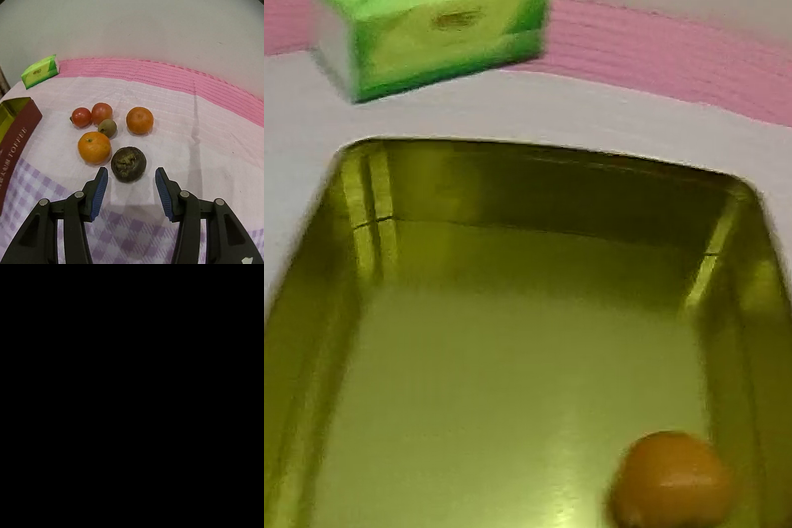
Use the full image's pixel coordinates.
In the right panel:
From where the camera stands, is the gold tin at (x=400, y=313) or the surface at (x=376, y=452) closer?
It's the surface at (x=376, y=452).
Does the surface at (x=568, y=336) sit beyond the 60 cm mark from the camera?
no
